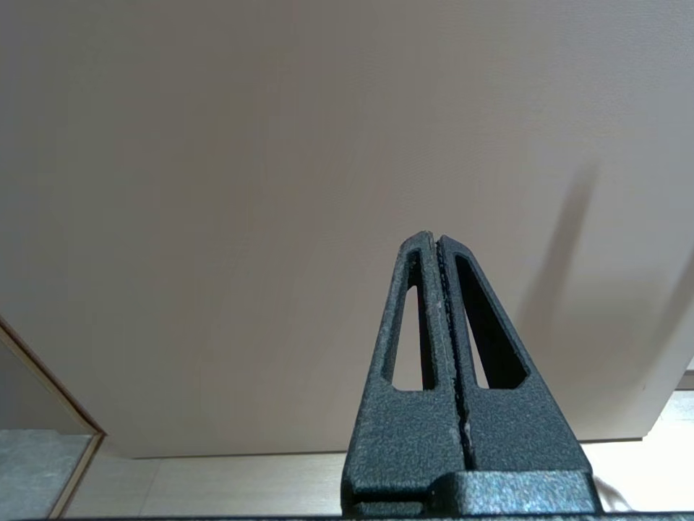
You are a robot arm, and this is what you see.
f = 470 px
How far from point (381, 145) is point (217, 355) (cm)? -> Looks like 39.7 centimetres.
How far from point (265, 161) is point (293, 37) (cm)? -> Looks like 12.2 centimetres.
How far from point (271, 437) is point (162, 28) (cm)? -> Looks like 64.9 centimetres.
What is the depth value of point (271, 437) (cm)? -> 82.2 centimetres.
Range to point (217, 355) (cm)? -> Its depth is about 68.2 centimetres.
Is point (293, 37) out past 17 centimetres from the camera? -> yes
